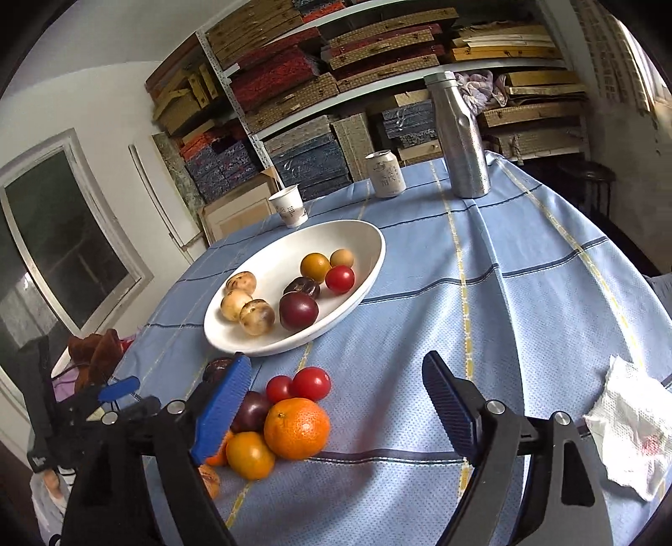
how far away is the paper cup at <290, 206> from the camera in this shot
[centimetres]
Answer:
54.7
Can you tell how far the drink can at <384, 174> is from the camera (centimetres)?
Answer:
45.5
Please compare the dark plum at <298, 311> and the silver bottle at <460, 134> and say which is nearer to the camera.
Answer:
dark plum
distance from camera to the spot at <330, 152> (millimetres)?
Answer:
1269
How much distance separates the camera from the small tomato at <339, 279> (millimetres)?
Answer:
274
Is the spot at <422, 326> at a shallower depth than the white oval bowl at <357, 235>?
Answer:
yes
